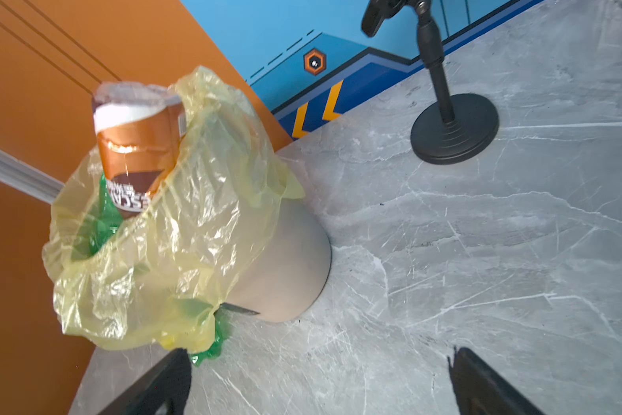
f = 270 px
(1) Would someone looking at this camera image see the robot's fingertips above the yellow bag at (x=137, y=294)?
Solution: no
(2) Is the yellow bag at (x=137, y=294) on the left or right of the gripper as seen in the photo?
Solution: left
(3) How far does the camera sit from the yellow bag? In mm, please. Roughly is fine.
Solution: 190
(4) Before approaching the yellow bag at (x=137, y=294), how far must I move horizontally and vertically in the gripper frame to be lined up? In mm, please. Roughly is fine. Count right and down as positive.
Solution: -127, 49
